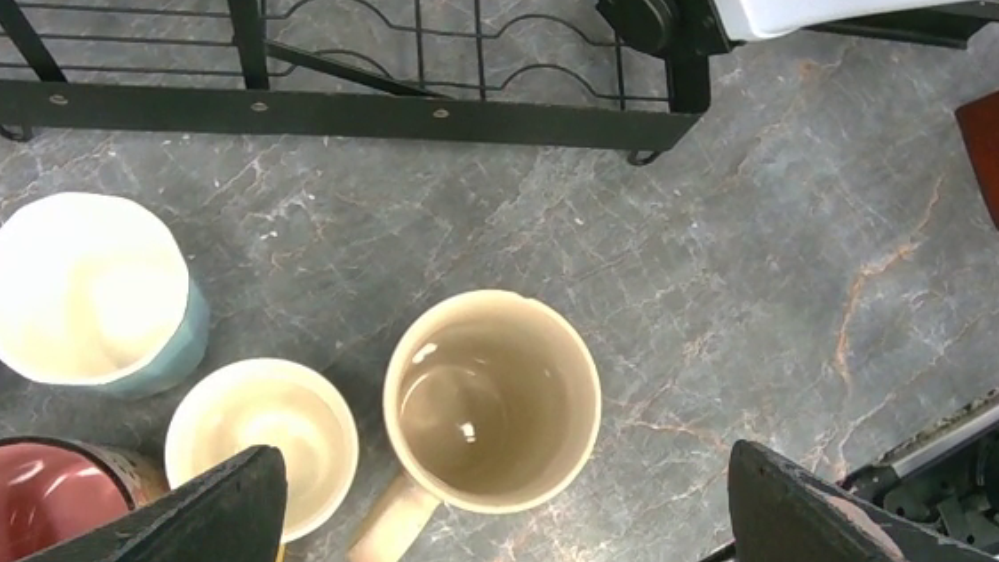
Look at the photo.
> Which way should I push the yellow handle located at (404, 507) to get it closer to the light blue cup located at (79, 294): left or right, from the camera's view?
left
> Viewing this photo the right way up, on which side of the light blue cup located at (79, 294) does the beige cup located at (493, 381) appear: left or right?
right
> Would the pink cup located at (27, 493) appear on the right or left if this photo were shown unmirrored?
left
> In image coordinates where x increases rightward, what sign, positive or negative, does the horizontal displacement from the yellow handle to the pink cup located at (27, 493) have?
negative
> Which has less clearance from the photo's top edge, the light blue cup located at (79, 294) or the yellow handle?
the light blue cup
